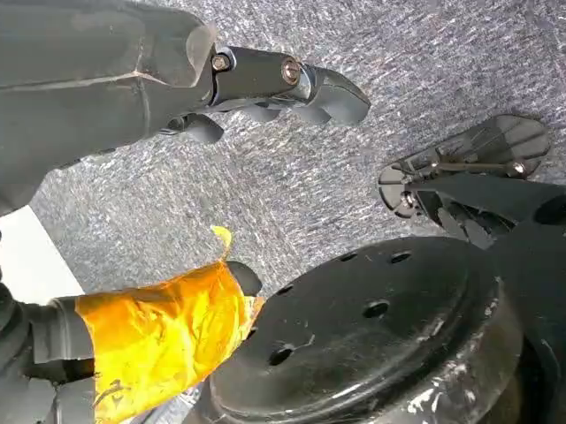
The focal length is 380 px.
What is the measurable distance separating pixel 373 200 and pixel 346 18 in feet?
0.937

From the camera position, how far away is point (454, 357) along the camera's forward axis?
0.297 feet

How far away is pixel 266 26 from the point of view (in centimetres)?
61.2

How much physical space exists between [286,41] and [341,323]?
583 mm

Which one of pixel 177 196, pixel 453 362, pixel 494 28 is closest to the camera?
pixel 453 362

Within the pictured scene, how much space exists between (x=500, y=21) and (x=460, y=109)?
0.377 feet

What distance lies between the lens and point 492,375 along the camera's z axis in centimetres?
9.3

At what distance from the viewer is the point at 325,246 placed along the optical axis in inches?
28.34

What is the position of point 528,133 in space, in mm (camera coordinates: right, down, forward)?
(324, -104, 507)

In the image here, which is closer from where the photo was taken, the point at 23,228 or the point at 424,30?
the point at 424,30

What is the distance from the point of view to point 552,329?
0.425 feet

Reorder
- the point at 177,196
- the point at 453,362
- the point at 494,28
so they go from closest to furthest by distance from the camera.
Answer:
the point at 453,362 → the point at 494,28 → the point at 177,196

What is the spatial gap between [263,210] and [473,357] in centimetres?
65.9

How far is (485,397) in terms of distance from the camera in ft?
0.300

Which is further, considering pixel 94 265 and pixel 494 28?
pixel 94 265

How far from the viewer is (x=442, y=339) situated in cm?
9.5

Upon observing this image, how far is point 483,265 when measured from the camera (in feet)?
0.384

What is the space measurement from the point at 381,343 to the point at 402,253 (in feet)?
0.159

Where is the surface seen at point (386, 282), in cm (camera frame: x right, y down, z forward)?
(3.3, 2.3, 12.4)

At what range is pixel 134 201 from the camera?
34.49 inches

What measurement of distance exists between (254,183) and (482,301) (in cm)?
64.1

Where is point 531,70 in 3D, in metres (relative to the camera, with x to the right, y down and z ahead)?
(0.320, -0.183, 0.493)
